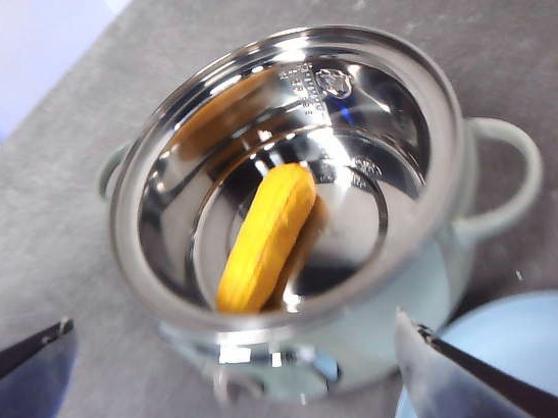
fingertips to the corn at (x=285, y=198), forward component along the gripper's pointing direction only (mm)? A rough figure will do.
~208 mm
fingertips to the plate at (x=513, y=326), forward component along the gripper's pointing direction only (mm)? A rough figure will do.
~147 mm
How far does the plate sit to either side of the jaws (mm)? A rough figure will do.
180 mm right
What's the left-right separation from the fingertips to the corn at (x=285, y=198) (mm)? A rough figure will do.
33 mm right
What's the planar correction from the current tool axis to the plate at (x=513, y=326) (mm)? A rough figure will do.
180 mm right, then 88 mm down
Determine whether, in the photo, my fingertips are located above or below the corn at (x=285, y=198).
below
